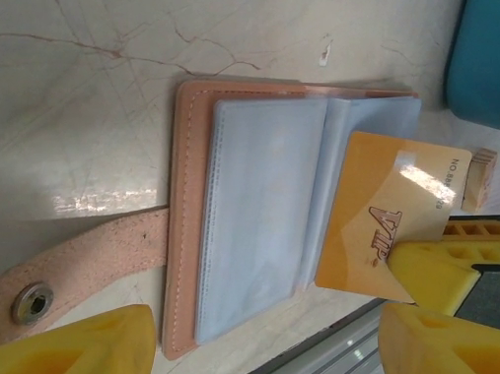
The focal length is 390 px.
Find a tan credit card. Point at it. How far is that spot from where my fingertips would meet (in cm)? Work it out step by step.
Where the fingertips would meet: at (265, 324), depth ~ 9.3 cm
Tan credit card: at (400, 186), depth ~ 17.6 cm
Forward = object depth - fingertip depth = 17.6 - 9.3 = 8.3 cm
Right of the fingertips ~ 6.2 cm
Down from the fingertips ~ -3.2 cm
Distance = sqrt(forward**2 + right**2 + down**2) = sqrt(8.3**2 + 6.2**2 + (-3.2)**2) = 10.8 cm
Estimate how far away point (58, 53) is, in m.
0.091
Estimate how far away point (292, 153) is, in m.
0.153
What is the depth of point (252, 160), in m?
0.139
